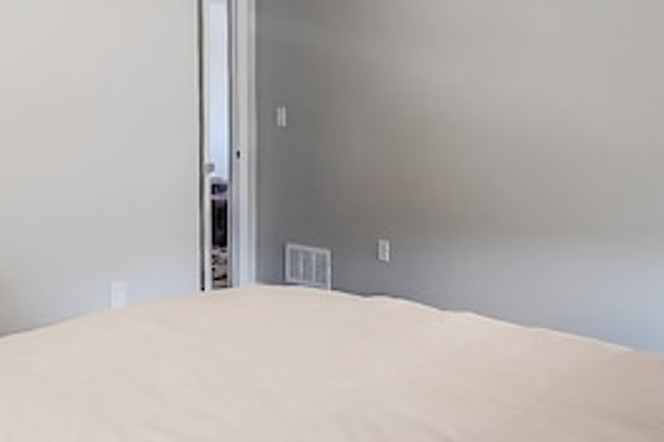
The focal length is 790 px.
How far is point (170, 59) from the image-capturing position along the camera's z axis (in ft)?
12.7

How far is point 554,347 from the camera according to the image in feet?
5.54

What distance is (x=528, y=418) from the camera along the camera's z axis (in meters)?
1.32

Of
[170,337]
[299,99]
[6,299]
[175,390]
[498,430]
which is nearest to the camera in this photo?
[498,430]

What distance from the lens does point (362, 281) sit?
4575 millimetres

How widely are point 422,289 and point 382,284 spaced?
0.93 ft

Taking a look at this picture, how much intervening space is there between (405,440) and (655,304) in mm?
2435

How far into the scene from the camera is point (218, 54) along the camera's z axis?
17.7 ft

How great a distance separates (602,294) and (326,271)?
5.76ft

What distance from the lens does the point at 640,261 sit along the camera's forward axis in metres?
3.37

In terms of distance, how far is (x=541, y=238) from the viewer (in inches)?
147

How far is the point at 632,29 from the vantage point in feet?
10.8

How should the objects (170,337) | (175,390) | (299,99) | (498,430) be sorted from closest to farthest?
(498,430), (175,390), (170,337), (299,99)

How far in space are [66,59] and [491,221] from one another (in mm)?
2063

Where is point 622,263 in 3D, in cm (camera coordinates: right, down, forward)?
(131, 19, 343)

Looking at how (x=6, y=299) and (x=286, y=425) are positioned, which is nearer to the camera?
(x=286, y=425)

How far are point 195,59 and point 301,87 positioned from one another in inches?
38.7

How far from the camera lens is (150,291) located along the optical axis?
391 centimetres

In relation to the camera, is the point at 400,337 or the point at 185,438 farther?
the point at 400,337

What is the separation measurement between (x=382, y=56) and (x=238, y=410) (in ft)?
10.5

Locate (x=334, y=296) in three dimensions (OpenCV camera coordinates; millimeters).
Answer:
(18, 203, 2201)

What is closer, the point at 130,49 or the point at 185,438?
the point at 185,438

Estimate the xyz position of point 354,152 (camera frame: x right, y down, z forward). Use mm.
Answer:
(148, -392, 4536)
